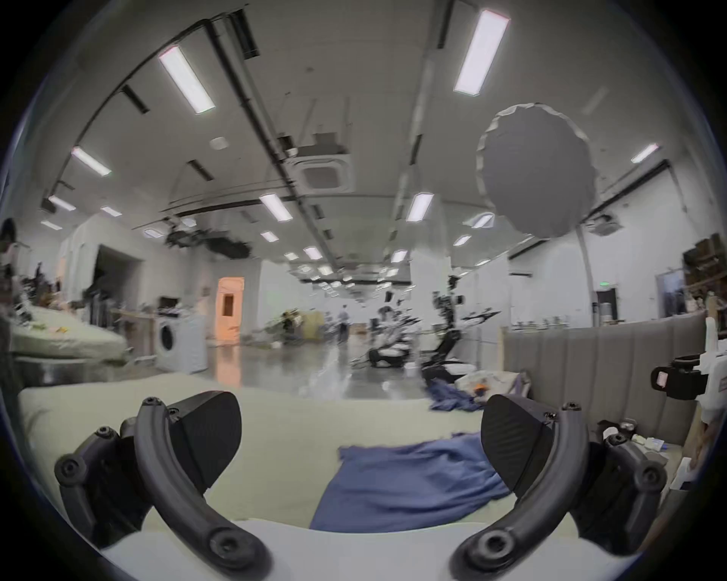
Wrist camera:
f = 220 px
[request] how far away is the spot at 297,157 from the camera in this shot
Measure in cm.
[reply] 286.2 centimeters
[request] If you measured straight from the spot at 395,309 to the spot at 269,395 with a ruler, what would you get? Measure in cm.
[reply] 383.6 centimeters
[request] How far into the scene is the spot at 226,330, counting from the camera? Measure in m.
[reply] 6.147 meters
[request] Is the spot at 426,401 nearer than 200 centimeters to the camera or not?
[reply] yes
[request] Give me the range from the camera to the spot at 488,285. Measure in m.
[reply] 2.976 meters
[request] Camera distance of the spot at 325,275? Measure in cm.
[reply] 825.6 centimeters
